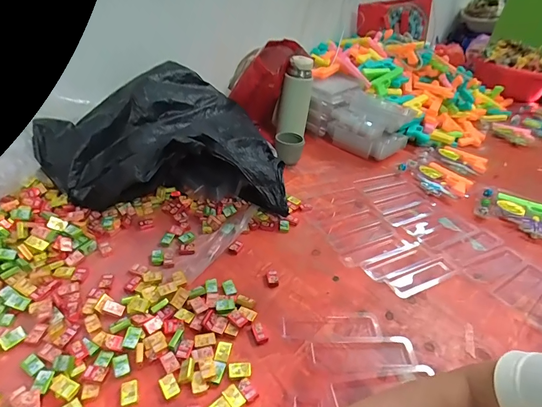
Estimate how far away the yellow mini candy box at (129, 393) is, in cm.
39.0
